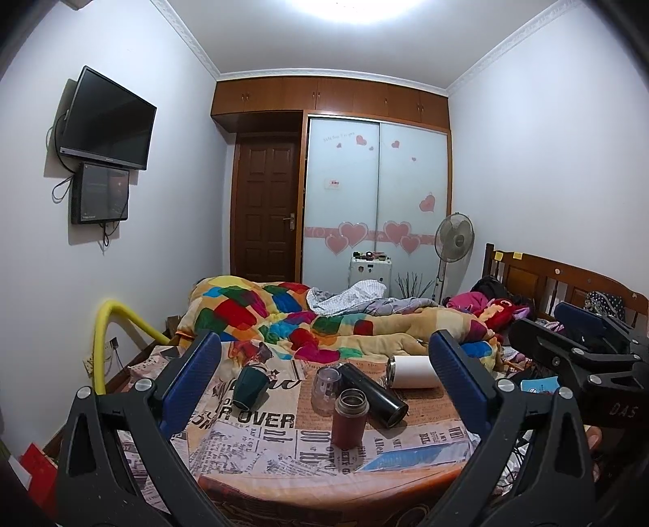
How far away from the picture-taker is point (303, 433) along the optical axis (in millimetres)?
402

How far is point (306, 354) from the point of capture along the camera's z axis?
81.6 cm

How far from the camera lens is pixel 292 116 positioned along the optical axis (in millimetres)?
2256

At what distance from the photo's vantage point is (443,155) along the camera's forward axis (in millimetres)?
2234

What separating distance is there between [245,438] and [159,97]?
1.981 m

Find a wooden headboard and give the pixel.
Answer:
[560,280]

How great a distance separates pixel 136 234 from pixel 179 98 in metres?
1.167

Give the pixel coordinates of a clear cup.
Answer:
(325, 385)

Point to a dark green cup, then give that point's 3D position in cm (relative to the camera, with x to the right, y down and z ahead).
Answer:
(250, 386), at (-15.8, 26.4, 46.2)

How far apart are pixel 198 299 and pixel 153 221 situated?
91.6cm

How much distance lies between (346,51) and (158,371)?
8.312 feet

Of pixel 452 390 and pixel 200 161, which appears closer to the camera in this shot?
pixel 452 390

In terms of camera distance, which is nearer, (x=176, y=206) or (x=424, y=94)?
(x=176, y=206)

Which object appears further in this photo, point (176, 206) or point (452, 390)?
point (176, 206)

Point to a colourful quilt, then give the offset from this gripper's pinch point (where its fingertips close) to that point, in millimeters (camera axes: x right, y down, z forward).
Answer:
(284,316), offset (-189, 225, 1007)

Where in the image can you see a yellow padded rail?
(99,344)

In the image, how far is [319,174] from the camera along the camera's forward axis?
2282mm

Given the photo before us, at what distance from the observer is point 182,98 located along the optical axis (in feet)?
4.835

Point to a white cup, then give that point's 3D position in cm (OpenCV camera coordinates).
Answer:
(414, 372), at (20.5, 25.5, 50.6)

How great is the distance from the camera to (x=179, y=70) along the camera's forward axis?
4.218 ft

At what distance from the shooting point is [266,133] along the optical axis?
2757 mm

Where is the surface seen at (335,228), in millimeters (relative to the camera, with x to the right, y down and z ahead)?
(102, -313, 2369)

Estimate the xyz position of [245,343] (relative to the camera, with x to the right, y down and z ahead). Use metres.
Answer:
(-0.260, 0.270, 0.759)
